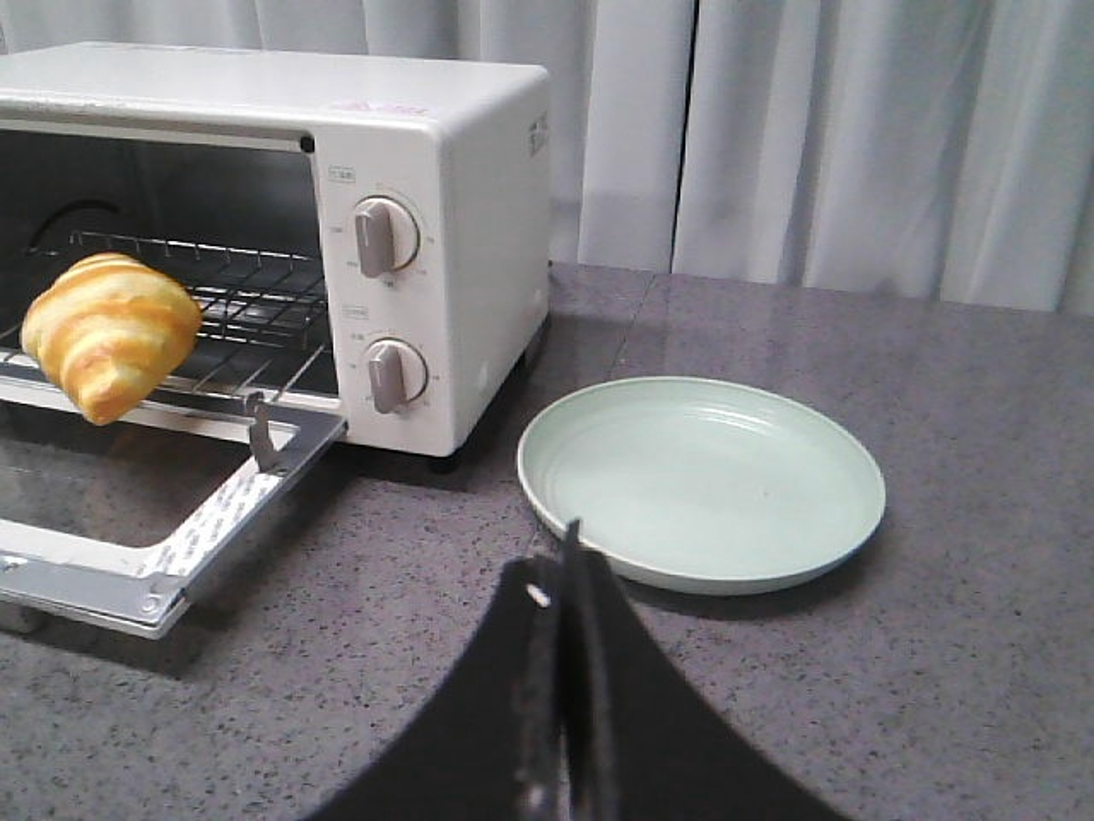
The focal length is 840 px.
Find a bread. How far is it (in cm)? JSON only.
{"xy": [115, 324], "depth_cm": 41.0}
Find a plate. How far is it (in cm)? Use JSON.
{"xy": [715, 488], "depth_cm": 48.0}
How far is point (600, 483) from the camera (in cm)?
48.1
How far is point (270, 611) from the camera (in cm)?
39.3
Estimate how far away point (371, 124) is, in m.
0.383
